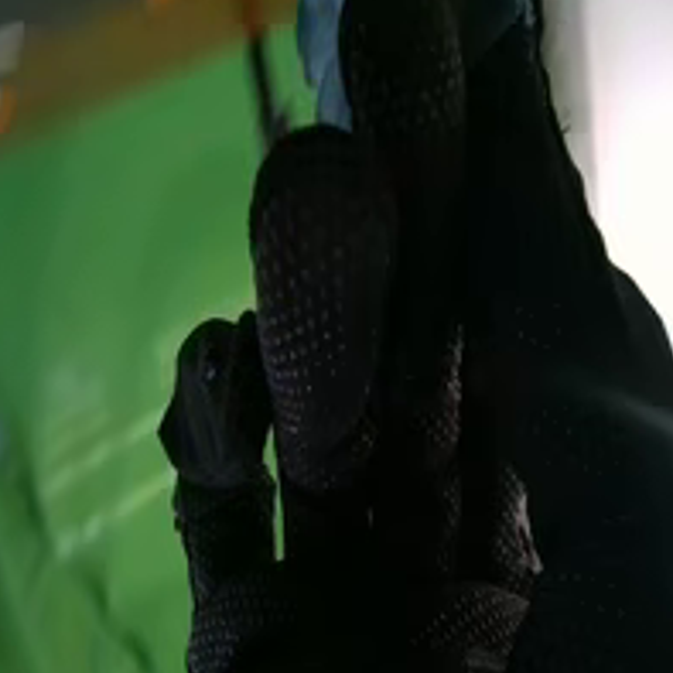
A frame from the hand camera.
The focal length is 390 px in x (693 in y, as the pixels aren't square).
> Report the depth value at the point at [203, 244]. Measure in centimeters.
120.0cm, roughly.
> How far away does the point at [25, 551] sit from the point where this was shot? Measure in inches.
About 44.1in.
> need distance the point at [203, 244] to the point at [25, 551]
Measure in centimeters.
I'd say 69.2cm.
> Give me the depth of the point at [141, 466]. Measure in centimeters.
Estimated at 121.1cm.
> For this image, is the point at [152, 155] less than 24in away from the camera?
no
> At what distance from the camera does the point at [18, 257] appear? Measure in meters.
I'd estimate 1.068m.
